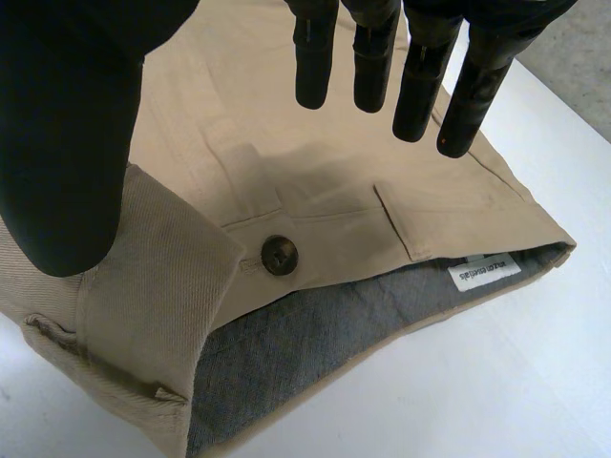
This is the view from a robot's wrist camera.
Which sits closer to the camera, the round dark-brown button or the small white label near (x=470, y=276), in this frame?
the round dark-brown button

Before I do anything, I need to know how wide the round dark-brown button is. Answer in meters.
0.018 m

